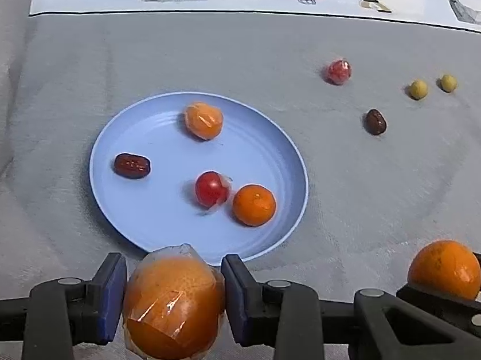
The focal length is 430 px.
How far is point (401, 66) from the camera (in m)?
0.54
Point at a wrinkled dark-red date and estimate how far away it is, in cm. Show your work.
Pixel: (132, 165)
Edges: (113, 163), (150, 169)
Apparent span = sqrt((150 - 113)^2 + (169 - 163)^2) = 37 px
Physical span ≈ 3.3 cm
Distance from the camera = focal length * physical span / apparent span = 430 * 3.3 / 37 = 38.4 cm
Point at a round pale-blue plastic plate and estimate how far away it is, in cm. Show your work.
Pixel: (155, 126)
Edges: (90, 154), (308, 198)
Apparent span = sqrt((308 - 90)^2 + (198 - 154)^2) = 222 px
Physical span ≈ 19.7 cm
Distance from the camera = focal length * physical span / apparent span = 430 * 19.7 / 222 = 38.2 cm
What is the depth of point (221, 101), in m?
0.43
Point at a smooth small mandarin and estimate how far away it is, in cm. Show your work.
Pixel: (253, 204)
Edges: (231, 205), (277, 205)
Apparent span = 277 - 231 = 46 px
Physical span ≈ 3.9 cm
Distance from the camera = focal length * physical span / apparent span = 430 * 3.9 / 46 = 36.5 cm
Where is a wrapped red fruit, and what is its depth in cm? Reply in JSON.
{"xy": [337, 71], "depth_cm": 49.3}
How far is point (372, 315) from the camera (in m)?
0.08
